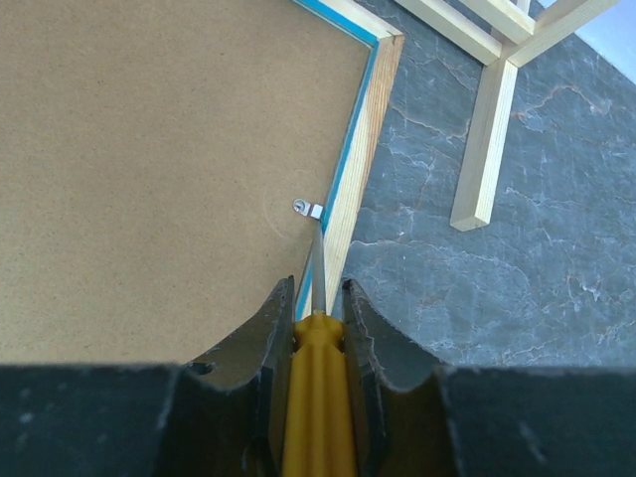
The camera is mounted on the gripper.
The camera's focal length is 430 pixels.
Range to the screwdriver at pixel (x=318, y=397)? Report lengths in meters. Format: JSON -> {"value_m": 0.090}
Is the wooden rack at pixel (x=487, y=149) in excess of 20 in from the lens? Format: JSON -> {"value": false}
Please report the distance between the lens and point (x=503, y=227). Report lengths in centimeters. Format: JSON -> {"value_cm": 29.2}
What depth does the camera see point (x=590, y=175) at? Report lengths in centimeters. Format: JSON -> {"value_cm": 34.5}
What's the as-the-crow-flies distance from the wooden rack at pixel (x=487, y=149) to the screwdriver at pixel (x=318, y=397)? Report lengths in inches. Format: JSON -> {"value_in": 8.9}
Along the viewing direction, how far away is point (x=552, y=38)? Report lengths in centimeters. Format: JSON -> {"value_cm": 26.9}
